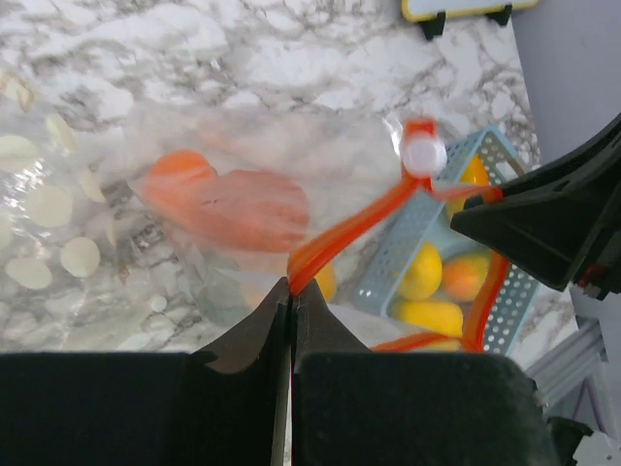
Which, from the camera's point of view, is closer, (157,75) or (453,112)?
(157,75)

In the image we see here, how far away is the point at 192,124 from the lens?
1.303 feet

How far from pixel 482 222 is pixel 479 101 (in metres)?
0.424

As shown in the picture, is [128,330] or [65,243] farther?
[128,330]

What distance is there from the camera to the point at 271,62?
436mm

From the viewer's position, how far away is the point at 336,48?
474mm

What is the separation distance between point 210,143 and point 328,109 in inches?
6.09

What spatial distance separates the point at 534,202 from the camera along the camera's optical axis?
21.5 cm

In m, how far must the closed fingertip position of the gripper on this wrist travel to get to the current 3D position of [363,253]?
0.349

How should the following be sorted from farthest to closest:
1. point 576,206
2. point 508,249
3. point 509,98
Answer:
point 509,98 > point 508,249 > point 576,206

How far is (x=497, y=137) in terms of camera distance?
48.8 cm

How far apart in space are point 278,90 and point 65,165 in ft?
0.804

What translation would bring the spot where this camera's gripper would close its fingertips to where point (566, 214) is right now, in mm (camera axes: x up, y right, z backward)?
(32, 145, -57)

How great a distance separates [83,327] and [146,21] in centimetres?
30.5

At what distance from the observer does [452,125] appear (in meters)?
0.561

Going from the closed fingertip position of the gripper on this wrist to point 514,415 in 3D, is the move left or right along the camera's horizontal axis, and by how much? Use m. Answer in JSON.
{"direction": "right", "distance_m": 0.023}

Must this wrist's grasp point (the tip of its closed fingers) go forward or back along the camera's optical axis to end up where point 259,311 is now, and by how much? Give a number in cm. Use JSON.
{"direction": "back", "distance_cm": 4.5}

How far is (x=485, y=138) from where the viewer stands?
495 millimetres

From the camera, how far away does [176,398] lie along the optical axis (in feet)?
0.102

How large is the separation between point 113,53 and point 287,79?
0.183 metres

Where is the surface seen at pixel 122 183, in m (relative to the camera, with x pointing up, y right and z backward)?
(0.054, -0.186, -0.368)

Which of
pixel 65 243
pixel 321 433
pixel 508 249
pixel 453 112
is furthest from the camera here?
pixel 453 112

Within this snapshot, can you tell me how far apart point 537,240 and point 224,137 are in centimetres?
31.6

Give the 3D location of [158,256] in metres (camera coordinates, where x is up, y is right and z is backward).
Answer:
(-0.019, -0.157, -0.382)

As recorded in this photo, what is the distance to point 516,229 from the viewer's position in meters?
0.233

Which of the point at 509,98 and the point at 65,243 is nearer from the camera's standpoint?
the point at 65,243

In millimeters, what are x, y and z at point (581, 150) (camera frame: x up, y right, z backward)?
(50, 153, -215)
